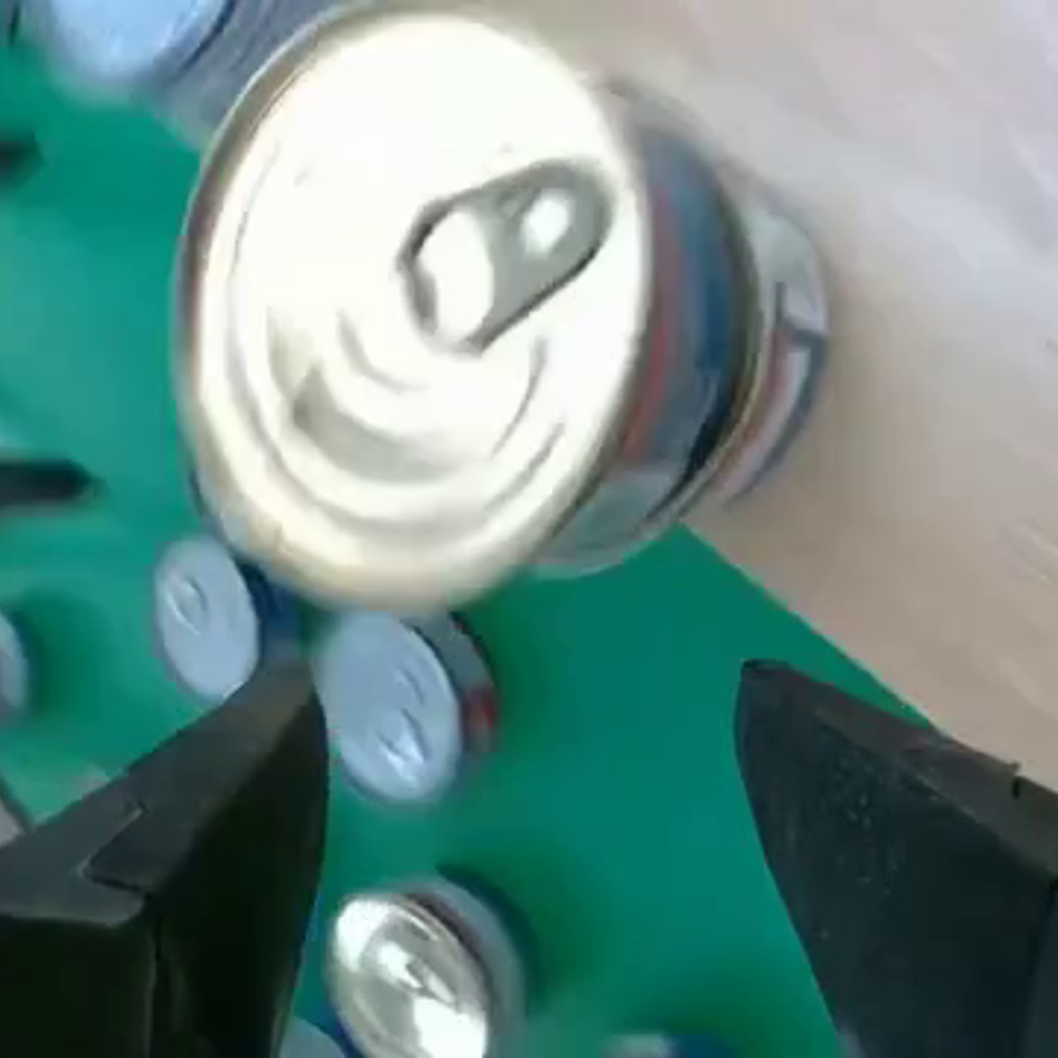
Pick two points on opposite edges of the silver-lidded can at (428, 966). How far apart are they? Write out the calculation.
Physical size: about 8.8 cm
Endpoints: (327, 966), (524, 966)
Size in the image = 524 - 327 = 197 px
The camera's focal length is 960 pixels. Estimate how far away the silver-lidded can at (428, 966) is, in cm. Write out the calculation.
Depth = focal length * physical size / size in the image = 960 * 8.8 / 197 = 42.9 cm
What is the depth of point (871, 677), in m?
0.319
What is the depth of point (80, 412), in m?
0.581
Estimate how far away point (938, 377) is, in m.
0.300
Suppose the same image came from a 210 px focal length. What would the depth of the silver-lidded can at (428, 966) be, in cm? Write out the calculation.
Depth = focal length * physical size / size in the image = 210 * 8.8 / 197 = 9.4 cm
